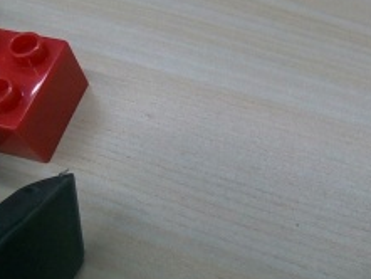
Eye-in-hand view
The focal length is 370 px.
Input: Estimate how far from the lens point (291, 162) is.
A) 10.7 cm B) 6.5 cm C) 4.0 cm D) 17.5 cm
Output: A
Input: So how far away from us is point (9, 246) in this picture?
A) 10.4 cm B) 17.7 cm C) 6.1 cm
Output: C
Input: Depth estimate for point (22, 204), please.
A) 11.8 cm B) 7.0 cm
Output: B
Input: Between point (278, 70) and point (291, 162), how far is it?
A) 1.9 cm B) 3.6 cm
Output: B
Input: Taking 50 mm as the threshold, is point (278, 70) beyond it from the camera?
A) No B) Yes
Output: B
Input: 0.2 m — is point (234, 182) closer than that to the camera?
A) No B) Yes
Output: B
